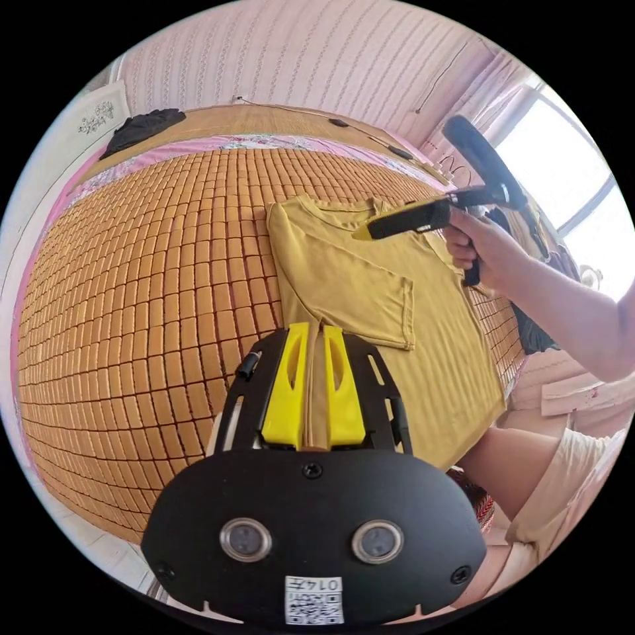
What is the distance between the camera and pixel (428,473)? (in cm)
4.2 cm.
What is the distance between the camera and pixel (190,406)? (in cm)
17.7 cm.
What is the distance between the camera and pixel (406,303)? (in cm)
32.5 cm.
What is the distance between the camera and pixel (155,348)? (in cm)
18.4 cm.
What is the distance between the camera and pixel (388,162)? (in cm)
64.5 cm.
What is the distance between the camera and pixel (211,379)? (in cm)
19.7 cm.
